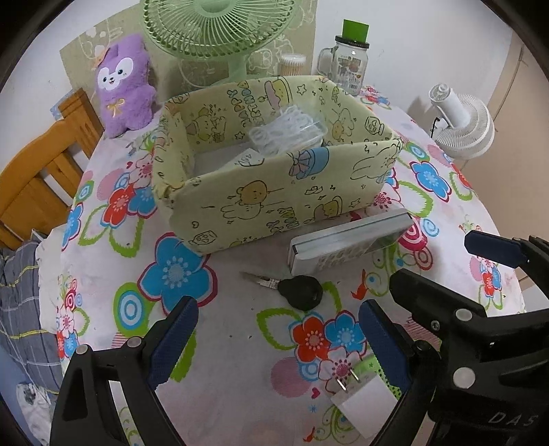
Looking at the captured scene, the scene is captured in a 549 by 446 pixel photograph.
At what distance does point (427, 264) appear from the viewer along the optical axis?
0.194 meters

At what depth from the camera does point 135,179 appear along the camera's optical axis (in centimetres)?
24.8

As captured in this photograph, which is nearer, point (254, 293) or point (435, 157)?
point (254, 293)

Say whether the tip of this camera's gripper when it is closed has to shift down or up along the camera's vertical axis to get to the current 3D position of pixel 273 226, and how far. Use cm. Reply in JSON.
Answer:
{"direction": "up", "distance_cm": 4.6}

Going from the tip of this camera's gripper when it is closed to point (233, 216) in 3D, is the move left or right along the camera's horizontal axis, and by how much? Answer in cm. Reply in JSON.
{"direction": "left", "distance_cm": 3.2}

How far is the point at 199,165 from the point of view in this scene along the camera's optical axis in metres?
0.239

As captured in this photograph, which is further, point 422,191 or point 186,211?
point 422,191

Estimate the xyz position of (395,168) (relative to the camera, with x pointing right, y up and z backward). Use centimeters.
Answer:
(17.3, 10.5, -26.1)

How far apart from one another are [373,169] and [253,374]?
0.652ft

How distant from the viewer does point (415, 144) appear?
0.983ft

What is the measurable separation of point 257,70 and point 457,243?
0.537 m

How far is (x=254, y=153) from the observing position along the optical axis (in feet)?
0.694

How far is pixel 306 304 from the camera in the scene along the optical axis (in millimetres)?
174

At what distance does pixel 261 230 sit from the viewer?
0.604 ft

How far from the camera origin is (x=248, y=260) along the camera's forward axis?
19.5 cm

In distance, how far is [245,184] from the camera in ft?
0.397

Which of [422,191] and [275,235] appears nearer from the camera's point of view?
[275,235]

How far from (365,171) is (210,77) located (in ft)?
1.456

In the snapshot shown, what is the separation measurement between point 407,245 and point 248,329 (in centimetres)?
18.8

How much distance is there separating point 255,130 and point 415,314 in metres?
0.236

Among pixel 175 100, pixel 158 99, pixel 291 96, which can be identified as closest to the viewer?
pixel 175 100

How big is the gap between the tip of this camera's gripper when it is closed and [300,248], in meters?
0.043

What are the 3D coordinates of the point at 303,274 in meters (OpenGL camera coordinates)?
(0.024, -0.031, -0.188)

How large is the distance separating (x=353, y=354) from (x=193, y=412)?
0.152m

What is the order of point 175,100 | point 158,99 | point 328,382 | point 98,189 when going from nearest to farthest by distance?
point 328,382 → point 175,100 → point 98,189 → point 158,99

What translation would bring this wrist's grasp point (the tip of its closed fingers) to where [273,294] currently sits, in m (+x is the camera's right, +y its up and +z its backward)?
(-0.003, -0.013, -0.051)

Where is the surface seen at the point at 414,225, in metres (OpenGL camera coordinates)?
(0.167, 0.018, -0.218)
